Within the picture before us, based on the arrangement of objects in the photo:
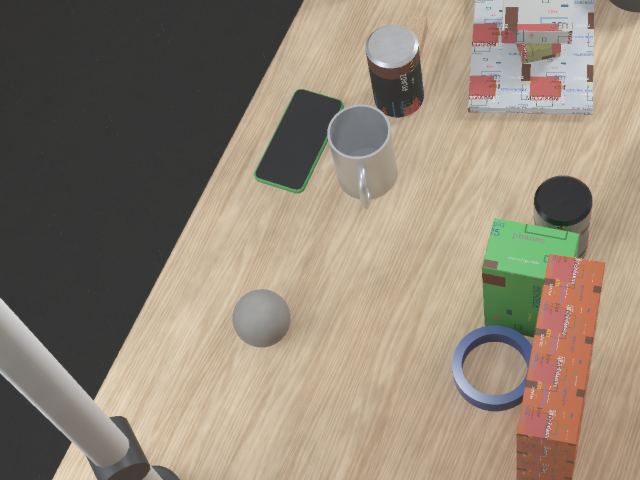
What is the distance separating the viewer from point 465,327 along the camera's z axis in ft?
5.026

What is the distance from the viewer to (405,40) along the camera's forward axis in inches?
62.38

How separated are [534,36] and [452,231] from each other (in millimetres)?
279

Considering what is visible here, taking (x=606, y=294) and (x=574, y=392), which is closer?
(x=574, y=392)

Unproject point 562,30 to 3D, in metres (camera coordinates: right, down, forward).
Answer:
(0.309, -0.267, 1.628)

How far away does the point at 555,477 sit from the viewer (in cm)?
126.8

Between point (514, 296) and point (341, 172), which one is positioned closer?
point (514, 296)

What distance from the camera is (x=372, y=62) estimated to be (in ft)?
5.190

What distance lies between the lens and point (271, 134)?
1694 mm

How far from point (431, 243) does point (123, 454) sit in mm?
498

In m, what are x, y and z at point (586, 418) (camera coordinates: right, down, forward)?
(0.304, 0.204, 1.461)

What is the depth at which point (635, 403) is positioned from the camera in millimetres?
1461

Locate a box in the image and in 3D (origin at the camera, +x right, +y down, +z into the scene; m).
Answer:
(519, 271), at (0.214, 0.034, 1.373)

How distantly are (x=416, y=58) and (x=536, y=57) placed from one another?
18.2 cm

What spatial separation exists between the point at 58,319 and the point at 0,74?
0.603 m

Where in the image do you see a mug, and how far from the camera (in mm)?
[359,140], 1641 mm

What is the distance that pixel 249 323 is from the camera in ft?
4.930

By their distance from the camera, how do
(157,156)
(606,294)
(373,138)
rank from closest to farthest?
(606,294) → (373,138) → (157,156)

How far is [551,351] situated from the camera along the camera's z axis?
3.967 ft
